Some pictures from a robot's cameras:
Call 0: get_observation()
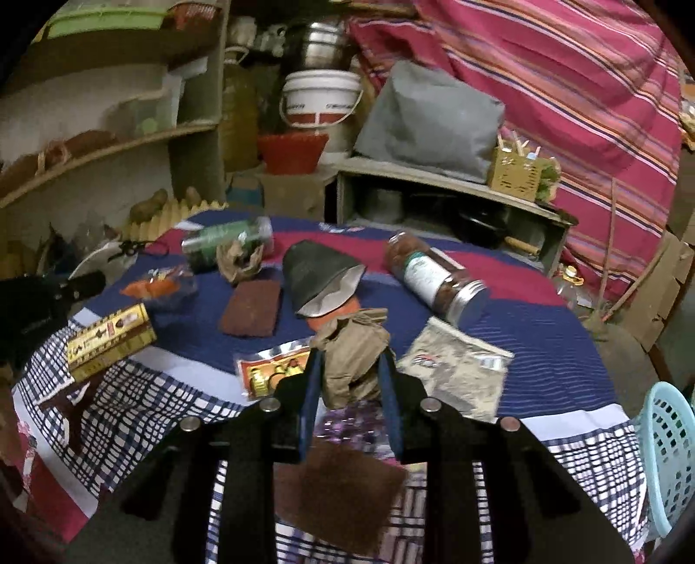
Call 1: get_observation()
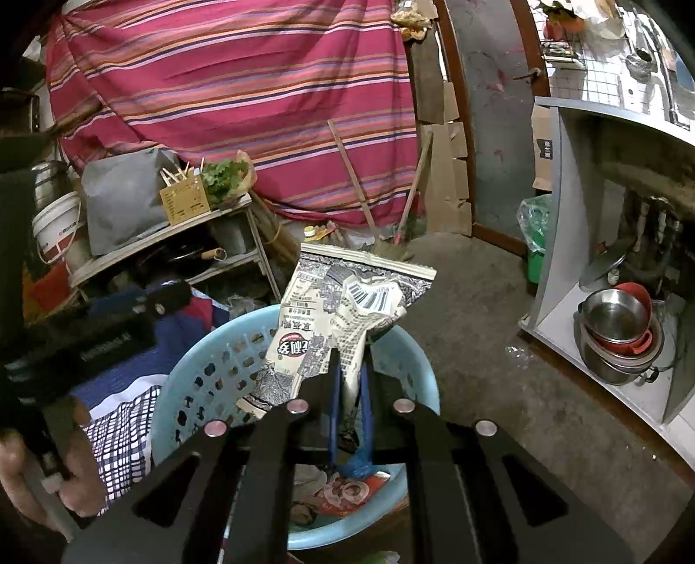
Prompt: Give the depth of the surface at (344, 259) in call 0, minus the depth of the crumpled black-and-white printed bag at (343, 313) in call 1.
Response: 13.4 cm

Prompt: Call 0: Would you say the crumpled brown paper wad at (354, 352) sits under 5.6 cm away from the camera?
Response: nope

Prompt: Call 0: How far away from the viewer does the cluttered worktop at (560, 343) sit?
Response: ~24.0 cm

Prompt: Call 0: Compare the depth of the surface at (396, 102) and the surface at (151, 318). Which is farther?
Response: the surface at (396, 102)

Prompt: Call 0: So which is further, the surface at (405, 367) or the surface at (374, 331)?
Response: the surface at (405, 367)

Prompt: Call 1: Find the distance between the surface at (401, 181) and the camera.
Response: ~142.5 cm

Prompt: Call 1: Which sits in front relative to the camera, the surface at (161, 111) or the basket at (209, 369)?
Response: the basket at (209, 369)

